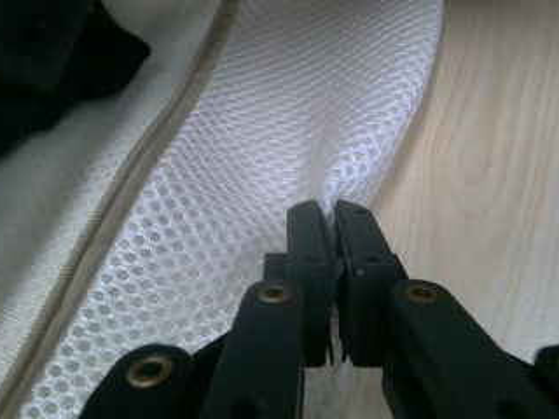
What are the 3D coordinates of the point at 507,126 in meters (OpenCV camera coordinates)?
(0.091, -0.033, 0.149)

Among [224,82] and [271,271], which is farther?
[224,82]

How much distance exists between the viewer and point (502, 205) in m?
0.135

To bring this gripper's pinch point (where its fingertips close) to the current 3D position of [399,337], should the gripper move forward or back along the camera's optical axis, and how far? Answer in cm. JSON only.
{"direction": "back", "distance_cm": 4.6}

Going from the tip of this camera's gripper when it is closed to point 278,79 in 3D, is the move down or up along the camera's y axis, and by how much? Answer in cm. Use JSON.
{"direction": "up", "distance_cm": 6.5}

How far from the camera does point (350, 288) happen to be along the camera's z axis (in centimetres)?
8.0

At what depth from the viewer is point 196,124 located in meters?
0.156

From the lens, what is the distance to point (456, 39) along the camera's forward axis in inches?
6.56

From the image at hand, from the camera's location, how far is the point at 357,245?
8.3 centimetres

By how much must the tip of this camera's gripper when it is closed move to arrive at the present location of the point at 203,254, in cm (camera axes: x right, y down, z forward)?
(-3.7, 0.7, 0.8)

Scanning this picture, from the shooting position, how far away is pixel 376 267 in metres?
0.076

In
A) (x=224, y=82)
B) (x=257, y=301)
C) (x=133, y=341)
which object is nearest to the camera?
(x=257, y=301)

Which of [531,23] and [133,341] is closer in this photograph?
[133,341]

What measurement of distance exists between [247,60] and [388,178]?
0.088m

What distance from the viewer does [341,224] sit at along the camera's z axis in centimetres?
9.4

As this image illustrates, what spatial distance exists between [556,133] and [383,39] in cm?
8.1

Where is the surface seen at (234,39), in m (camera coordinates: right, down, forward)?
(-0.020, -0.078, 0.173)

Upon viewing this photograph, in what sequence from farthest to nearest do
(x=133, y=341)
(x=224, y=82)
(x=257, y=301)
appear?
(x=224, y=82) → (x=133, y=341) → (x=257, y=301)

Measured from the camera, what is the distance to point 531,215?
0.133 meters

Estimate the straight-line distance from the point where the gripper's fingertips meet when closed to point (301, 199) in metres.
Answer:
0.021

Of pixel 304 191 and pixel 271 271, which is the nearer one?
pixel 271 271

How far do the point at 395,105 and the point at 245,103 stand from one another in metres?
0.063

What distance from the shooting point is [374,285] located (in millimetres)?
76

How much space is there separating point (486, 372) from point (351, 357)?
0.032m

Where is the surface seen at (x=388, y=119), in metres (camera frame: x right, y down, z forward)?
(0.040, -0.033, 0.138)

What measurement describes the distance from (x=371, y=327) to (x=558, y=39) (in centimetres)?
17.1

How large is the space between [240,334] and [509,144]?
13.5 centimetres
